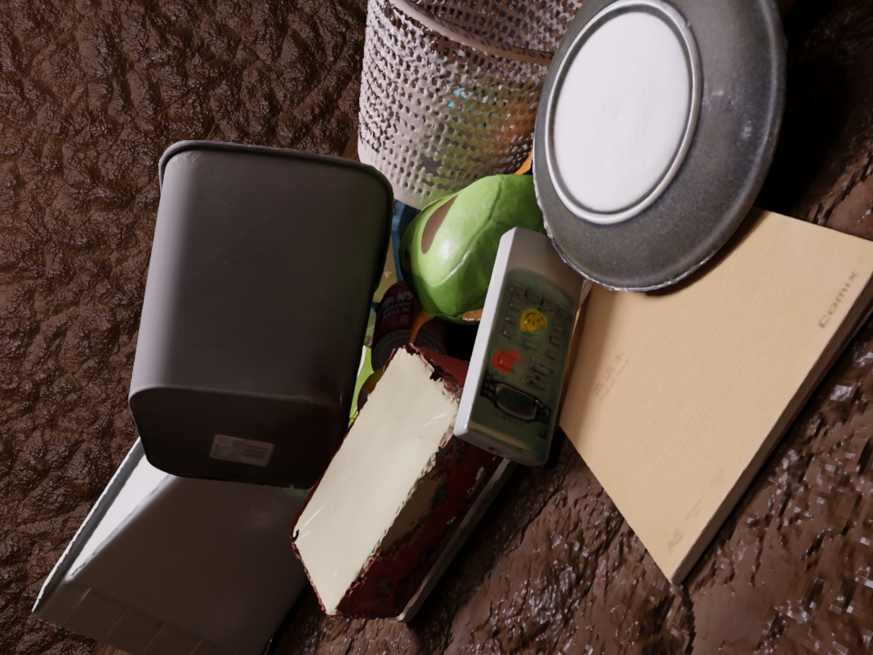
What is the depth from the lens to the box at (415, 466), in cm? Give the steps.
Edges: (466, 362), (319, 604)
Real span across the line of sight ≈ 17.8 cm
Span in pixels = √((466 − 319)² + (604 − 362)²) = 283 px
Focal length ≈ 830 px
Depth = focal length × real span / span in pixels = 830 × 17.8 / 283 = 52.2 cm
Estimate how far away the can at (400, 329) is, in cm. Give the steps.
Edges: (404, 281), (374, 370)
Real span across the line of sight ≈ 8.3 cm
Span in pixels = √((404 − 374)² + (370 − 281)²) = 94 px
Depth = focal length × real span / span in pixels = 830 × 8.3 / 94 = 73.3 cm
